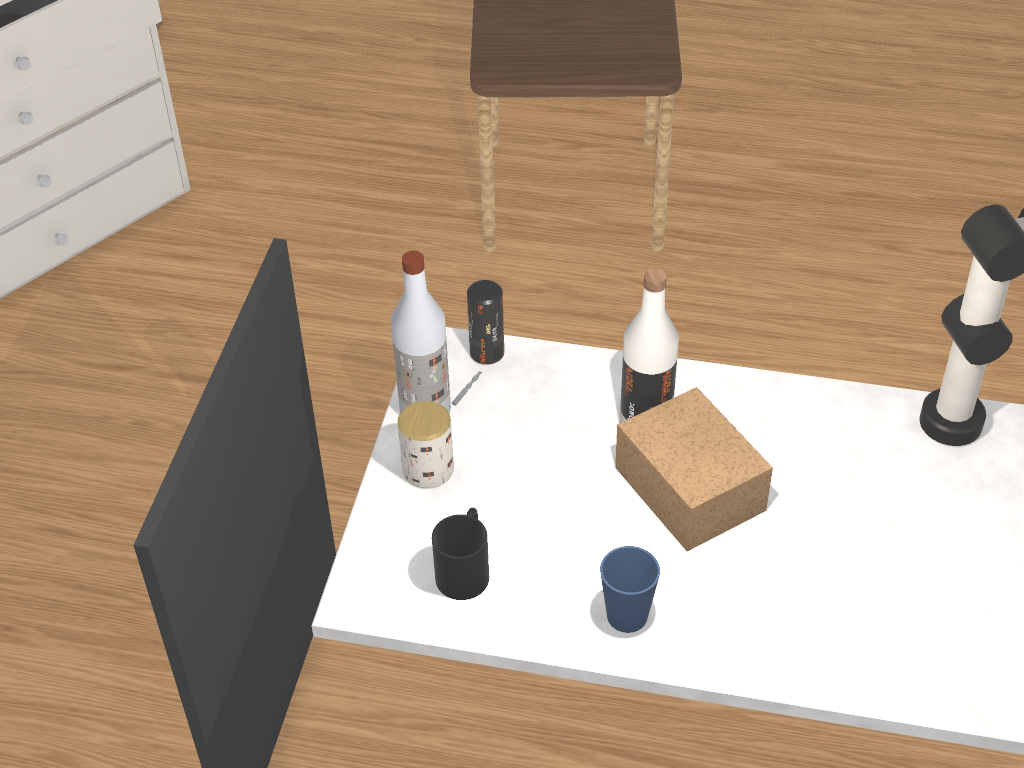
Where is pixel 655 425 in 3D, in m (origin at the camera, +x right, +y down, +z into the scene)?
(0.199, 0.058, 2.247)

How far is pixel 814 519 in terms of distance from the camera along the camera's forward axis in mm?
2249

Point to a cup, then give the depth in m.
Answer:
(630, 579), 2.132 m

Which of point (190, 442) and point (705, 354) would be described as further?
point (705, 354)

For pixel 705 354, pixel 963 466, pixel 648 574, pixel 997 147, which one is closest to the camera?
pixel 648 574

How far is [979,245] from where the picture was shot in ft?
6.852

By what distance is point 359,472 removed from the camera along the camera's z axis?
322.6 centimetres

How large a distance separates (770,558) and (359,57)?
2.376 m

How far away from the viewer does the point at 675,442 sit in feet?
7.299

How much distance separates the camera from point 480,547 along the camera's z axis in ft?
7.142

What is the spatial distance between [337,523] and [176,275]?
2.698 feet

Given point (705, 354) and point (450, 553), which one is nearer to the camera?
point (450, 553)

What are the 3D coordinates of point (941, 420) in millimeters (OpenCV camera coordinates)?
(617, 52, 2324)

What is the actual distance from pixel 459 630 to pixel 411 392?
0.376 meters

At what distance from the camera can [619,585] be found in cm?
213.7

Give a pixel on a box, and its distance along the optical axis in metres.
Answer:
[692, 468], 2.192 metres

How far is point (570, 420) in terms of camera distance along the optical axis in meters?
2.383

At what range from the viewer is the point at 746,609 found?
2.148 metres

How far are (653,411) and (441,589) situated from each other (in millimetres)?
388
